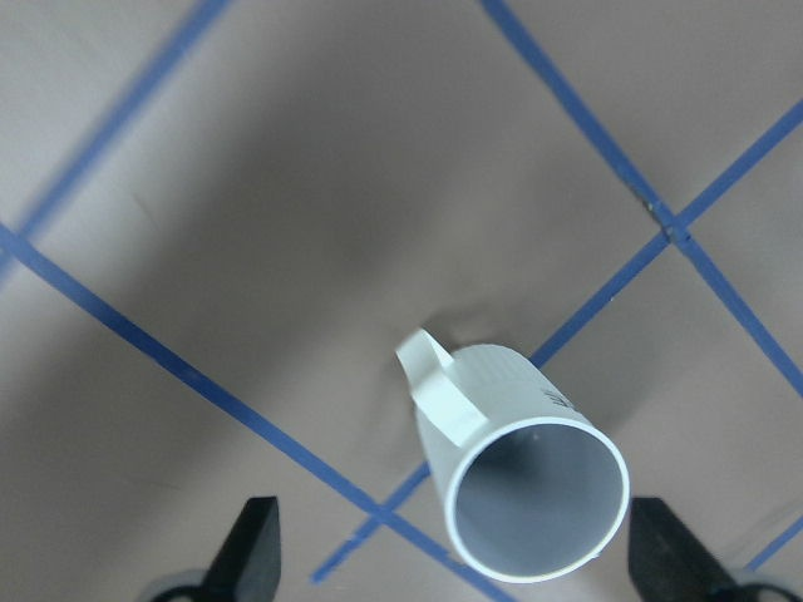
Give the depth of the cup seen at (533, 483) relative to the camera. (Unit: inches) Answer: 12.8 in.
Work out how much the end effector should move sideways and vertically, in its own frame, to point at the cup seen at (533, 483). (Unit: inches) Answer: 2.3 in to the right and 2.4 in down.
